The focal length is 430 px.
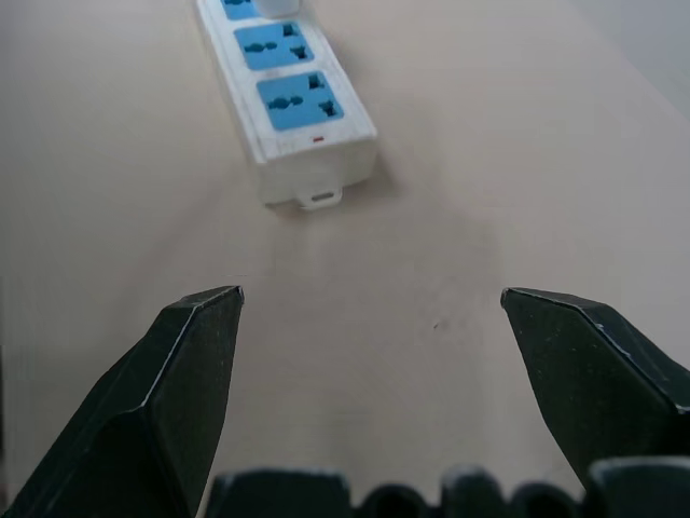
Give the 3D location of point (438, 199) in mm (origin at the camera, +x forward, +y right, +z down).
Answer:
(212, 49, -29)

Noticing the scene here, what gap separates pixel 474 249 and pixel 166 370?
0.537 feet

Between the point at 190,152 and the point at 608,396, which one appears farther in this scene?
the point at 190,152

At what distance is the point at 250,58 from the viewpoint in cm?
20.1

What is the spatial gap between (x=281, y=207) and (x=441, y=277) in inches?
3.18

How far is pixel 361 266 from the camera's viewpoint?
0.191m

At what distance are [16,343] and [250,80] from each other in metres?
0.144

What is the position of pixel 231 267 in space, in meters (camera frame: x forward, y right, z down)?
(0.183, -0.047, 0.004)

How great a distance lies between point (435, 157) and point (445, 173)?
12mm

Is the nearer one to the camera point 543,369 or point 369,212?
point 543,369

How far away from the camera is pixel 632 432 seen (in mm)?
62

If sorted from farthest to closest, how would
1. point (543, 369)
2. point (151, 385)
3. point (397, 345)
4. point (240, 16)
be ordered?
point (240, 16), point (397, 345), point (543, 369), point (151, 385)

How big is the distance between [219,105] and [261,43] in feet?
0.141

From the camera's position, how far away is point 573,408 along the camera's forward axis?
0.076m

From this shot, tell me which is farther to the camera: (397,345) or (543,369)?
(397,345)

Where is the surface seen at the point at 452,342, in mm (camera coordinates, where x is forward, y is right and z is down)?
(172, 46, 34)

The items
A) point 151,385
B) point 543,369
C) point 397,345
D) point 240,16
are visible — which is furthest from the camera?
point 240,16

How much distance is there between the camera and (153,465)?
0.197 feet

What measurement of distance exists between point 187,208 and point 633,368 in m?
0.180

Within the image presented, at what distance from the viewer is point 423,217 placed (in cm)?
20.6

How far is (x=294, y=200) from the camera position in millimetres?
205

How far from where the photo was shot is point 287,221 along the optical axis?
0.199m

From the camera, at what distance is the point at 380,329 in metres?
0.173
